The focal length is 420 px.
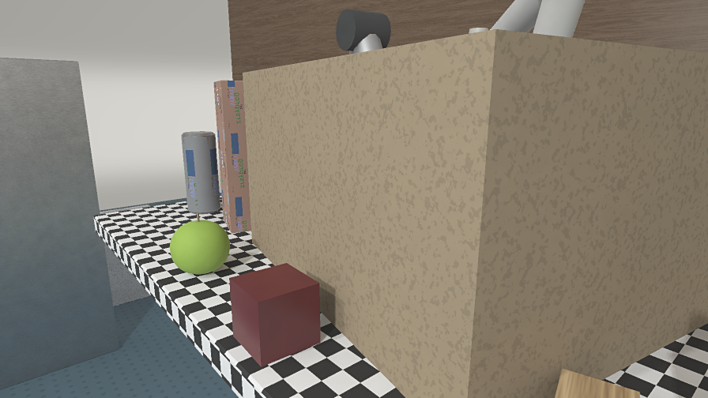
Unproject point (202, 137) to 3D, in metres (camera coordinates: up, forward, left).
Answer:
(0.098, 0.678, 0.242)

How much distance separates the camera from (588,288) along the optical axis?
0.858 feet

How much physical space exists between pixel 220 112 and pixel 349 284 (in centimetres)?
37.4

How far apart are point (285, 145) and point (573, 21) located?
1.771ft

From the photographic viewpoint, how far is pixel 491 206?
0.667 ft

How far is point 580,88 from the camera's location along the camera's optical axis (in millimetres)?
218

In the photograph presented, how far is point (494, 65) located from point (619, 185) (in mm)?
131

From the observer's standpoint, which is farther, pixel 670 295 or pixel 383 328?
pixel 670 295

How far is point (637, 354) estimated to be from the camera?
1.031 feet

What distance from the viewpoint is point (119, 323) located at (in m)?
2.162

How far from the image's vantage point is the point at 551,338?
0.252 metres

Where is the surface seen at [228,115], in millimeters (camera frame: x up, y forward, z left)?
(113, 573, 169)

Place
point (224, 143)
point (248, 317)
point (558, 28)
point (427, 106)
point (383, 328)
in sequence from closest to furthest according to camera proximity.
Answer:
point (427, 106) < point (383, 328) < point (248, 317) < point (224, 143) < point (558, 28)

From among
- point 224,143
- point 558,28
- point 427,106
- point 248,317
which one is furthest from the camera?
point 558,28

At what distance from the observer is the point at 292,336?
0.321 meters

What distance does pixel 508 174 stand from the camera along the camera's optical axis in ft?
0.670

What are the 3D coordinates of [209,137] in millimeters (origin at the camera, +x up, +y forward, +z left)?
(101, 687, 234)

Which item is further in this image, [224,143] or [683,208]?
[224,143]

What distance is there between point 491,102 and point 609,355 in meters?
0.217

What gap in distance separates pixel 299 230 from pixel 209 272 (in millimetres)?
135

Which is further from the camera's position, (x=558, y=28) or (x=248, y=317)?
(x=558, y=28)

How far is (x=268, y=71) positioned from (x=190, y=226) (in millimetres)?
184

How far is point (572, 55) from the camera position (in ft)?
0.687
